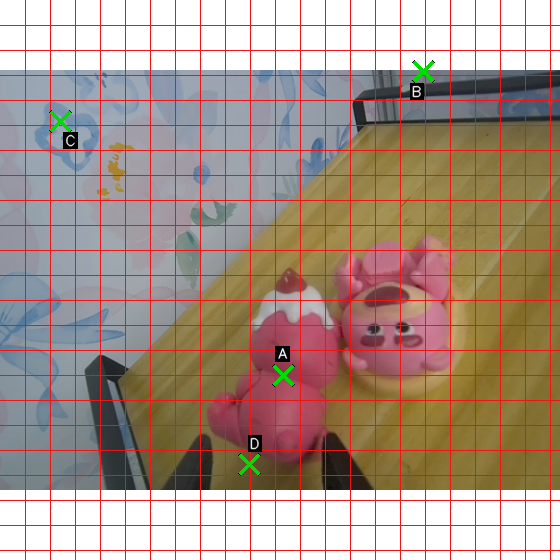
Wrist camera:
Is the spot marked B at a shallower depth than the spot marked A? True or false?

false

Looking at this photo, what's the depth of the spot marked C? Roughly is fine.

295 millimeters

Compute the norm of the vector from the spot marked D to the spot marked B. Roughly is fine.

765 millimeters

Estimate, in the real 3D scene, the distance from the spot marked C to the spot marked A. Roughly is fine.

373 millimeters

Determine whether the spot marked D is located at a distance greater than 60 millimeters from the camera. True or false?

true

